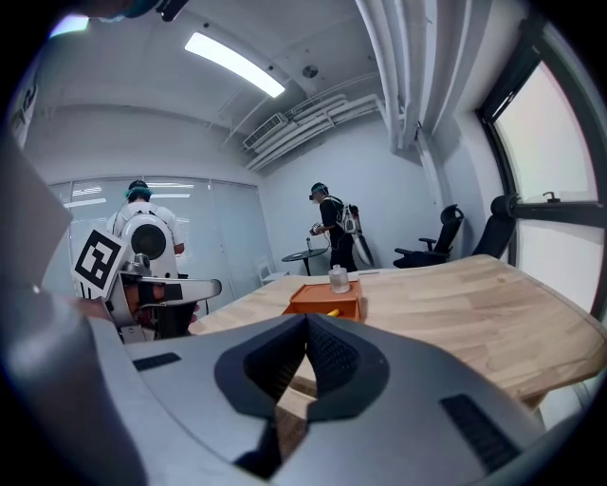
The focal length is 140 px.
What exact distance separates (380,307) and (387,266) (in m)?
1.929

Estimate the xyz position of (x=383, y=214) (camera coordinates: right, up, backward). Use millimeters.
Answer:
(1179, 425, -2004)

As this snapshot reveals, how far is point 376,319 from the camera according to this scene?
1.255 feet

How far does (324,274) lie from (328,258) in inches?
13.09

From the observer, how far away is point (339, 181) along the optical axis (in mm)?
2290

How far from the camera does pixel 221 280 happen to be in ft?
6.998

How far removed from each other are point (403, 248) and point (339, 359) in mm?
2335

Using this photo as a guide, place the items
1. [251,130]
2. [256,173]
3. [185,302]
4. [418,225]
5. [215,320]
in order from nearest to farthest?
[185,302], [215,320], [418,225], [251,130], [256,173]

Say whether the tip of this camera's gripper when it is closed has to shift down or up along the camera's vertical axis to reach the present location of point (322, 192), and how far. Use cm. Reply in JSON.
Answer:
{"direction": "up", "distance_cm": 72.2}

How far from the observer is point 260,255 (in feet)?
9.385

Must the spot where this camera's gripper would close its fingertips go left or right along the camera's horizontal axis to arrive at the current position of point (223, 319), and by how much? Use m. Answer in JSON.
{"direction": "left", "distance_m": 0.377}

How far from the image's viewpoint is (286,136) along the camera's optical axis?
211.8 centimetres

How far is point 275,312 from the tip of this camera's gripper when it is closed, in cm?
54.3

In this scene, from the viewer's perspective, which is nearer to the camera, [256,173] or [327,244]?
[327,244]

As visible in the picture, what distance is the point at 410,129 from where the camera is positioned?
1.175 m

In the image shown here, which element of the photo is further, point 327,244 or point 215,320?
point 327,244

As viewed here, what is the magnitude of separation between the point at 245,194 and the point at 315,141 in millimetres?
1732

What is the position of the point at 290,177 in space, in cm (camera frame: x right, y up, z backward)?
(-31.0, 134.1, -275.6)

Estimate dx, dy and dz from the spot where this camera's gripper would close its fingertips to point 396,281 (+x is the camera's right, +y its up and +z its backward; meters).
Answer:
(0.420, -0.122, -0.472)

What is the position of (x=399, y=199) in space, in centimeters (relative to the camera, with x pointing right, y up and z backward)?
(138.2, 63.7, -185.2)

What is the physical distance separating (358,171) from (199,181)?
8.713 feet

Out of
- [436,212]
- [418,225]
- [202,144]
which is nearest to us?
[436,212]

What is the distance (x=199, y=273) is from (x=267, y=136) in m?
2.525

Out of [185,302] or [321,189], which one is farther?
[321,189]

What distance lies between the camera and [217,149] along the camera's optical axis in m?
2.243

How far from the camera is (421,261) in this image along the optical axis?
1.236 meters

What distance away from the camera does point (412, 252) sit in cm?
131.5
